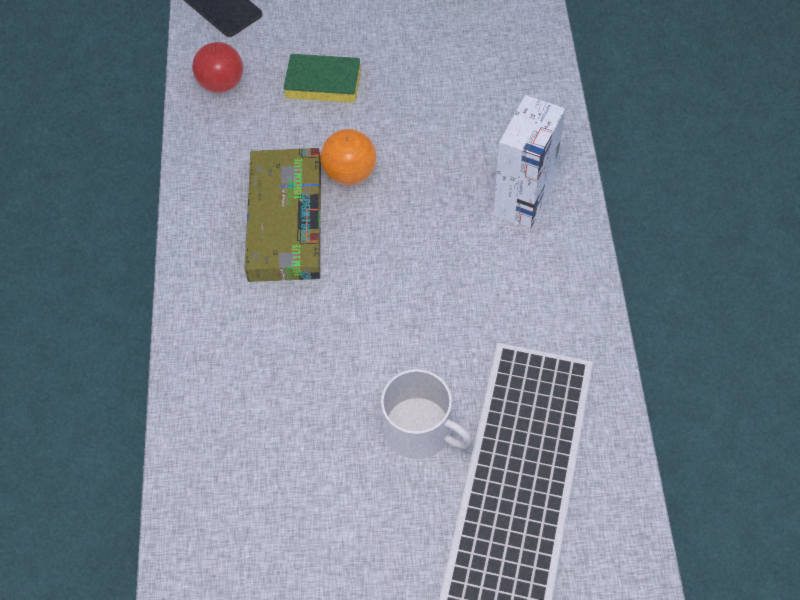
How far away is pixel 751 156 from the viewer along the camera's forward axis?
8.697 ft

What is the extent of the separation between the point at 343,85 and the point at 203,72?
0.704ft

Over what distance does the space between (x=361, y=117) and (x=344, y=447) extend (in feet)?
1.805

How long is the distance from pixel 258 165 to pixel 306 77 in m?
0.188

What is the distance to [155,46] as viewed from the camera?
9.476 feet

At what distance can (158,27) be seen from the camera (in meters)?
2.923

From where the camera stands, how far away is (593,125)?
271.3 cm

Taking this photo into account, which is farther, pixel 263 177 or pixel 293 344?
pixel 263 177

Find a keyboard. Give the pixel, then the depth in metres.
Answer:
(519, 478), 1.369 metres

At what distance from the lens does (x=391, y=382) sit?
1.368 metres

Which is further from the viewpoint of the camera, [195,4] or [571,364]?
[195,4]

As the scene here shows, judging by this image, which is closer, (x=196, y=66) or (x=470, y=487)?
(x=470, y=487)

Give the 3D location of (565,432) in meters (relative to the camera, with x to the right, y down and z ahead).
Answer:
(0.211, 0.169, 1.396)

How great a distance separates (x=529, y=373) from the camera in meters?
1.440

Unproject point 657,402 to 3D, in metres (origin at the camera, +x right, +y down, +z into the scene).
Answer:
(0.547, 0.218, 2.324)

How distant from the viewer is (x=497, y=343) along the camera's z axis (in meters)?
1.469

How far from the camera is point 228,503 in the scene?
1.377m

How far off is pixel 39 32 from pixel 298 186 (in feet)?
5.461
